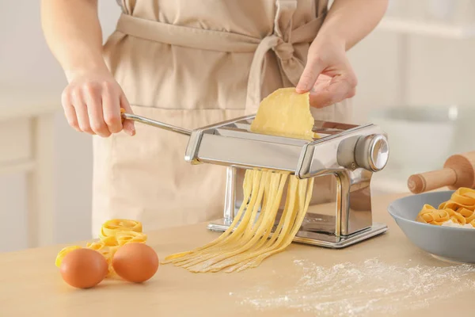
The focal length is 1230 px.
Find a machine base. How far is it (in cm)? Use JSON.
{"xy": [320, 235], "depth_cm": 151.1}
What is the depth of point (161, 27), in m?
1.743
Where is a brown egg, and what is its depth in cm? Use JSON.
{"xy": [83, 268], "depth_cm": 132.6}
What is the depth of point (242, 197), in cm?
158.9
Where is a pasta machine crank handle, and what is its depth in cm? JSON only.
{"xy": [154, 123], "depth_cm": 145.1}
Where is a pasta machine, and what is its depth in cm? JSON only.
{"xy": [303, 161], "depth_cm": 141.1}
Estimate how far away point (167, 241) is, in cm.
151.6
